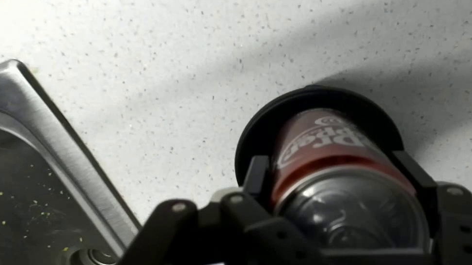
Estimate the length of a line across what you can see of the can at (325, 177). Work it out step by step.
Physical size ≈ 4.7 cm
Edge pixels: (273, 176), (408, 180)
Apparent size = √((408 − 273)² + (180 − 176)²) = 135 px
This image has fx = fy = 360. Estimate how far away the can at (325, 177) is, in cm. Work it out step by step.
Distance from the camera = focal length × physical size / apparent size = 360 × 4.7 / 135 = 12.5 cm
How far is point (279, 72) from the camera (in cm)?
28.5
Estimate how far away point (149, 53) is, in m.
0.283
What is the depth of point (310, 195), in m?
0.119
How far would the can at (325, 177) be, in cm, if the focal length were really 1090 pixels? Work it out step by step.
Distance from the camera = focal length × physical size / apparent size = 1090 × 4.7 / 135 = 37.9 cm
